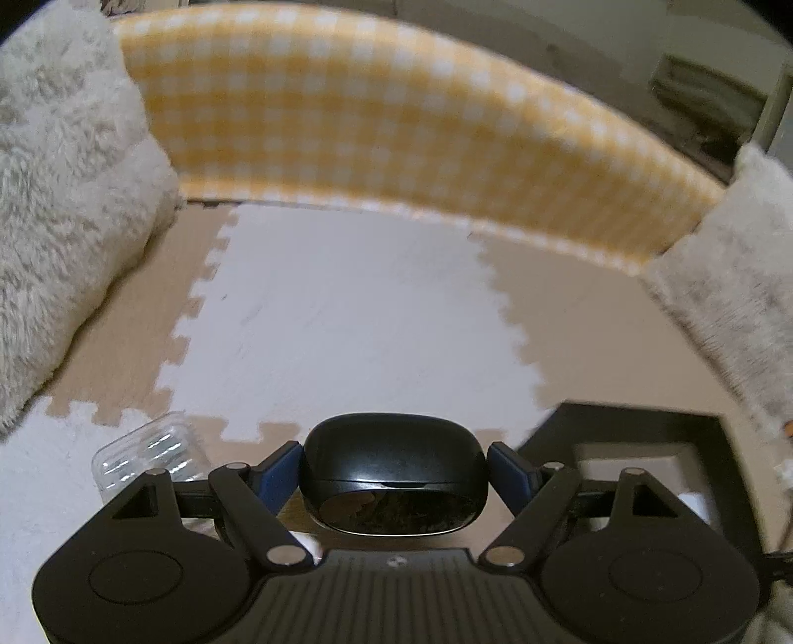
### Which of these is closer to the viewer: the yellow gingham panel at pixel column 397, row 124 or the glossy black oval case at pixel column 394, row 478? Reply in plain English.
Between the yellow gingham panel at pixel column 397, row 124 and the glossy black oval case at pixel column 394, row 478, the one more in the foreground is the glossy black oval case.

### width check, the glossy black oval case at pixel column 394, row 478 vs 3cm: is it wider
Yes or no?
Yes

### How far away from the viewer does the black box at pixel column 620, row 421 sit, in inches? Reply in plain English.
In camera coordinates, the black box at pixel column 620, row 421 has a depth of 8.5in.

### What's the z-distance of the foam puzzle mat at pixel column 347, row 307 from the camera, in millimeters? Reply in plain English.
The foam puzzle mat at pixel column 347, row 307 is at a depth of 306mm.

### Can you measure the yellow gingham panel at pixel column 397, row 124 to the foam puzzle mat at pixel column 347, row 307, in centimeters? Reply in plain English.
The real-world distance between the yellow gingham panel at pixel column 397, row 124 and the foam puzzle mat at pixel column 347, row 307 is approximately 20.4cm.

